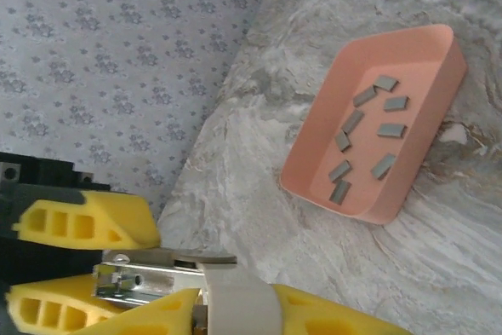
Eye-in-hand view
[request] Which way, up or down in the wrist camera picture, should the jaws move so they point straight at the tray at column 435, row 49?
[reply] Up.
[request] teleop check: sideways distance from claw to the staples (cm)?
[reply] Right by 15.4 centimetres.
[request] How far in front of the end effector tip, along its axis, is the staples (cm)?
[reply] 23.9 centimetres.
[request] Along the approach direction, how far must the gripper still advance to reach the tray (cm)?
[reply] 25.2 centimetres.
